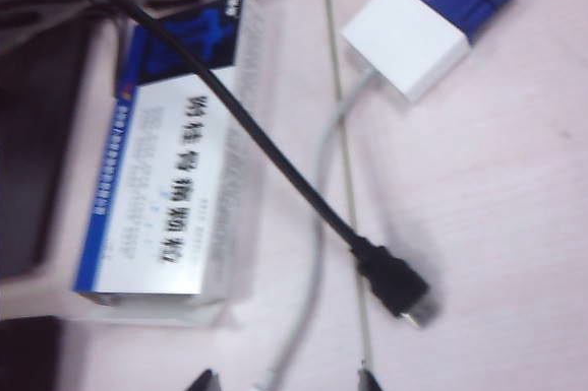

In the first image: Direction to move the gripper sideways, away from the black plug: left.
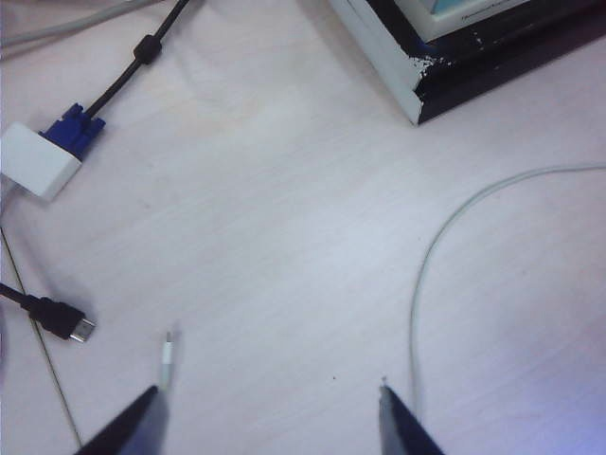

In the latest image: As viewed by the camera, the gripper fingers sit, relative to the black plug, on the right.
